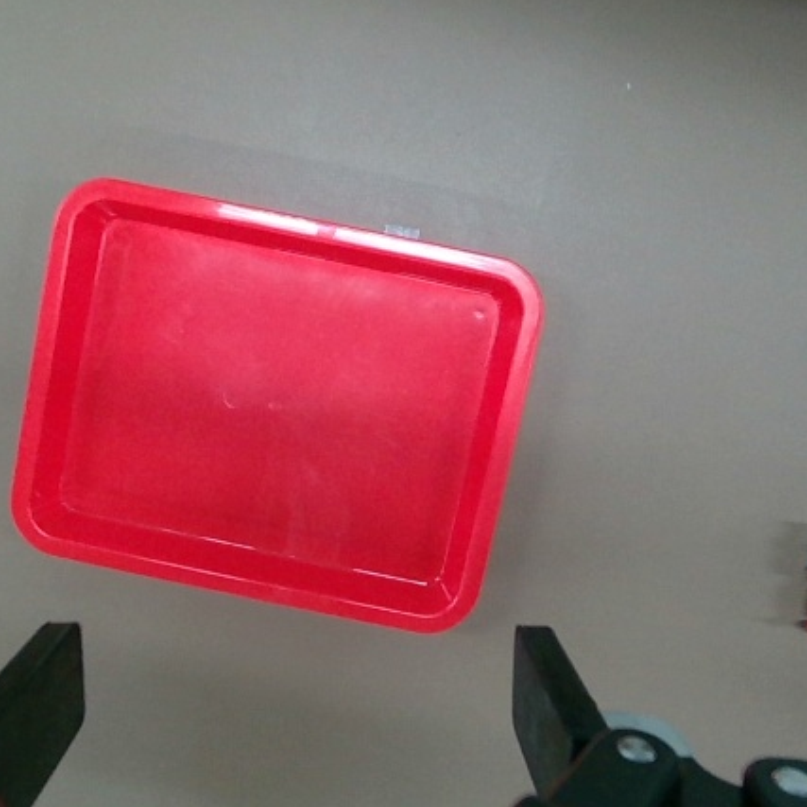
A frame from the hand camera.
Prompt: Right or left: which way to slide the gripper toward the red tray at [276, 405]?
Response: Left

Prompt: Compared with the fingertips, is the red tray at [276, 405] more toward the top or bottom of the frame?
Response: Top

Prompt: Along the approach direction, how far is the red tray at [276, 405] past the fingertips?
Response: 36.0 centimetres

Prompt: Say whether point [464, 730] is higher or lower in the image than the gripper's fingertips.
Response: Lower

